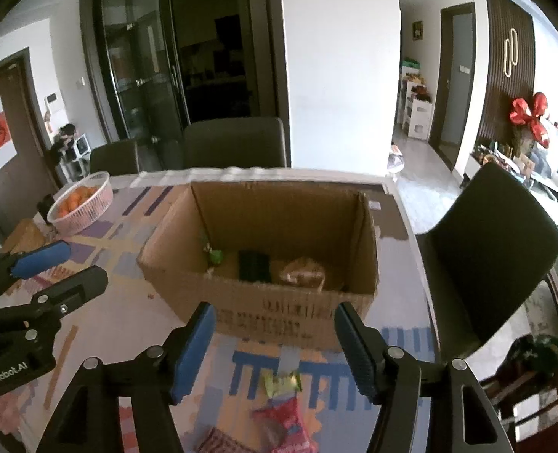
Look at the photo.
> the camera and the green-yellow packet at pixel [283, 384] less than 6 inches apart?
no
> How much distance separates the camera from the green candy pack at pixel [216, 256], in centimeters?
36.2 centimeters
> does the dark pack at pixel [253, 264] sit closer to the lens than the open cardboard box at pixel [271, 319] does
no
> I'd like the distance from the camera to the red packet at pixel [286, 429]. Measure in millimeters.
184 millimeters
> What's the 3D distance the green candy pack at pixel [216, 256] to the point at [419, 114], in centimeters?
348.4 centimeters
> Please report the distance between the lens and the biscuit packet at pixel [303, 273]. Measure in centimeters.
30.1 centimeters
